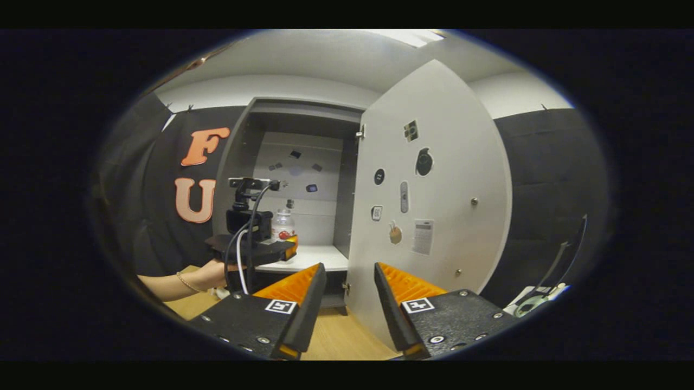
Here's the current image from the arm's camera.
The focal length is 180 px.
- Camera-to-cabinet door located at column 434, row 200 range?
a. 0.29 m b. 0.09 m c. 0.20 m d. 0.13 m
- c
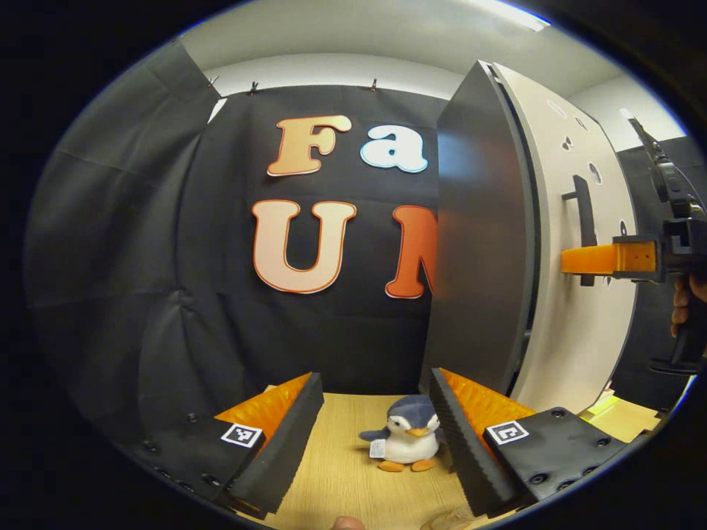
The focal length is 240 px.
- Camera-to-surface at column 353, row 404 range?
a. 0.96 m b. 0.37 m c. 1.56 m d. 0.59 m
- d
